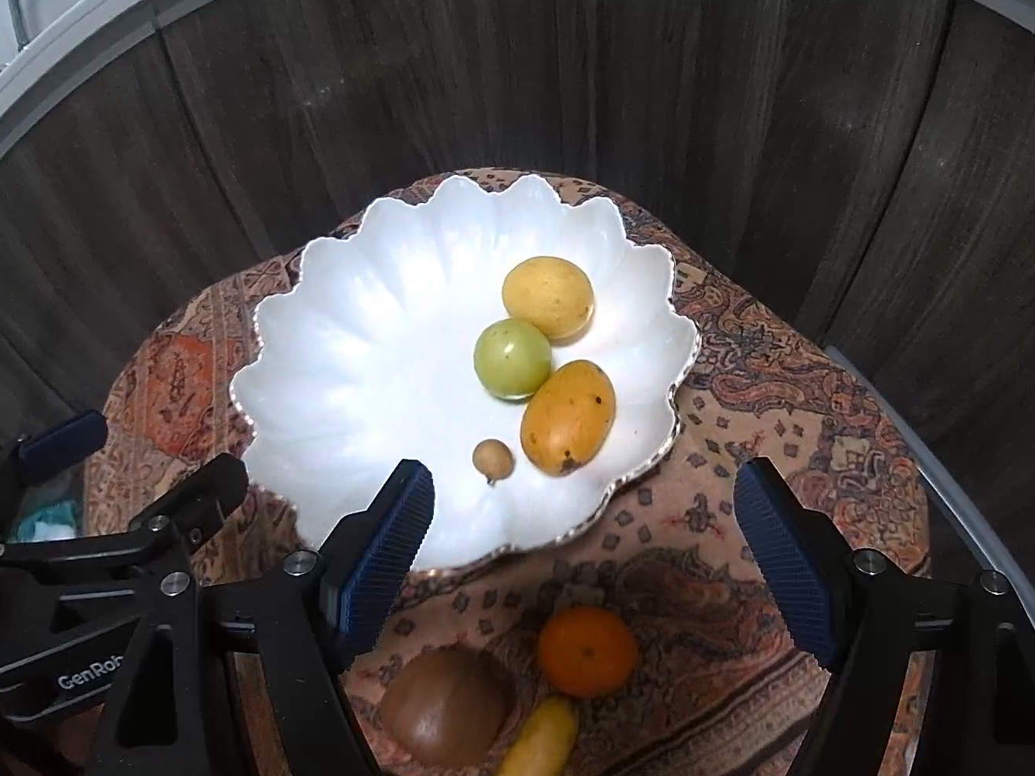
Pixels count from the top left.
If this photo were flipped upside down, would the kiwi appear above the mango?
yes
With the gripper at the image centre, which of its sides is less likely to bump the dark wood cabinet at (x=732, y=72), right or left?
left
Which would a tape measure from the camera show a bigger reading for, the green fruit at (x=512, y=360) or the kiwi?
the green fruit
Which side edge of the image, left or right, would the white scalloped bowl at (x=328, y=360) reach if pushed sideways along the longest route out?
right
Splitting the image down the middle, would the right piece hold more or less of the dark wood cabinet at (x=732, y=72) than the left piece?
more
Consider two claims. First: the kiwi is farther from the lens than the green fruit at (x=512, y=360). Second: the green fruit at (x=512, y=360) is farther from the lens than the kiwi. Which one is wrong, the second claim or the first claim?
the first claim
